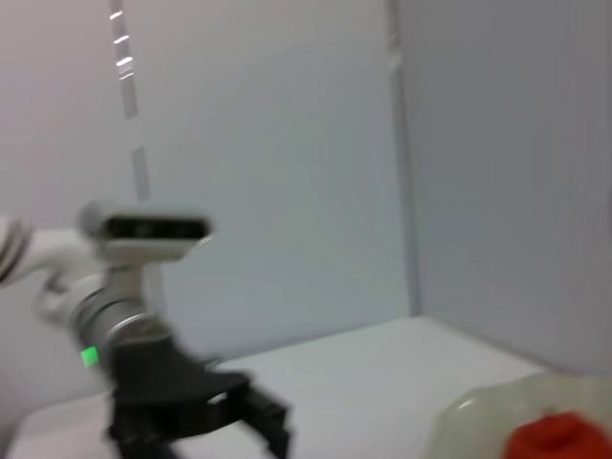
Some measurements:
The orange at pixel 565,435 from the surface at 229,225, distance? A rough figure will do.
About 56 cm
The surface at 279,66 from the surface at 515,216, distance? A rough figure will do.
About 40 cm
The surface at 319,77 from the surface at 271,185, distance? A rough figure will do.
About 18 cm
The surface at 579,134 from the surface at 358,418, distance? A rough figure will do.
About 38 cm
Distance of the orange at pixel 565,435 from the lens? A rough figure will do.
About 43 cm
Which of these two is further from the camera: the surface at 271,185, the surface at 579,134?
The surface at 271,185
